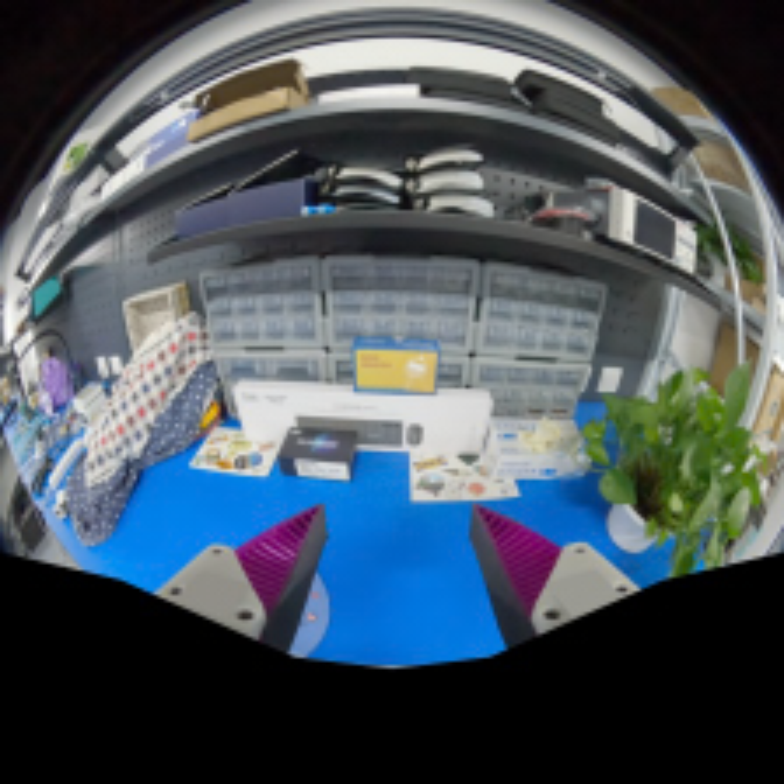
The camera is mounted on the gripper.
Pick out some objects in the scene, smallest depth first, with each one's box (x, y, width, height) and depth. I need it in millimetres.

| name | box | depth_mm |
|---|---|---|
| dark blue box | [175, 178, 143, 60] | 386 |
| yellow blue box | [354, 336, 87, 60] | 536 |
| clear plastic drawer organizer | [476, 262, 130, 98] | 537 |
| clear plastic drawer organizer | [322, 256, 158, 98] | 542 |
| small black box | [280, 427, 77, 53] | 553 |
| clear plastic drawer organizer | [200, 256, 126, 90] | 557 |
| sticker sheet | [410, 452, 108, 48] | 571 |
| white electronic device | [234, 382, 260, 73] | 588 |
| sticker sheet | [189, 427, 91, 49] | 611 |
| clear plastic drawer organizer | [469, 357, 123, 63] | 624 |

